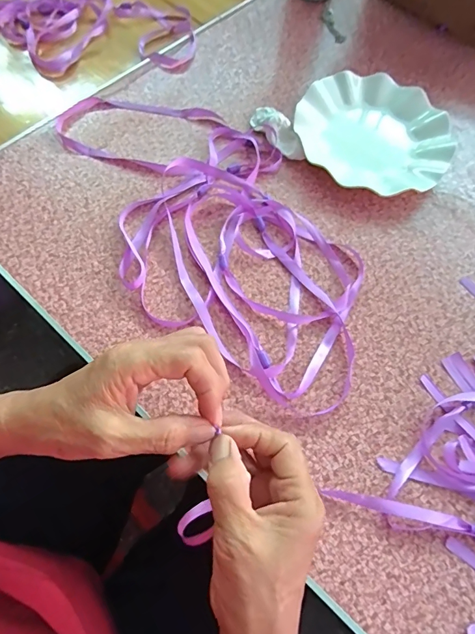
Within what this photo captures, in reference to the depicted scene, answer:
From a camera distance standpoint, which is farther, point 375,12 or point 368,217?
point 375,12

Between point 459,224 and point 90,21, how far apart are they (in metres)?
0.57

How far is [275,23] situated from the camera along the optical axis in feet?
1.86

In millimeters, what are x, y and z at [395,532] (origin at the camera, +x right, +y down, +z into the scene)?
(126, 172, 322)

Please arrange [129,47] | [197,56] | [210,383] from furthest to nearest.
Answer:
[129,47] → [197,56] → [210,383]

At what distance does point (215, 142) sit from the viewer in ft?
1.55

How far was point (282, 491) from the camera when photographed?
245 mm

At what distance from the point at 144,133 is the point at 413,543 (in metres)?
0.49

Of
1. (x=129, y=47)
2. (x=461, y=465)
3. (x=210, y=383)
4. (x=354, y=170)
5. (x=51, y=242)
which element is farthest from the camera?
(x=129, y=47)

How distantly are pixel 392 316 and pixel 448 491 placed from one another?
0.528ft

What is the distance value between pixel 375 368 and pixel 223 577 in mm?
229

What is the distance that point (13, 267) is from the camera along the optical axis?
0.40 m

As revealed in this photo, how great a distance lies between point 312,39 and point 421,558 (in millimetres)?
627

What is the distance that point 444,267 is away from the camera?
1.407ft

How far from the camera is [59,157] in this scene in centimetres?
45.3

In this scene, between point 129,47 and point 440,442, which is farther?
point 129,47

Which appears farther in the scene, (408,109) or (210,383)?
(408,109)

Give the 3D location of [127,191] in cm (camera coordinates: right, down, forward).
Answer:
(-12.0, -13.6, 44.1)

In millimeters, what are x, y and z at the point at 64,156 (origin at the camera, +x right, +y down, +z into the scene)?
(-194, -180, 455)

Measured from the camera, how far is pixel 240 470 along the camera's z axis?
0.771 feet

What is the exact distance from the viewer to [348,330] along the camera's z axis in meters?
0.39

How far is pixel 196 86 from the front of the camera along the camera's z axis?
510 millimetres

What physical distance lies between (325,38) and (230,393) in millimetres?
517
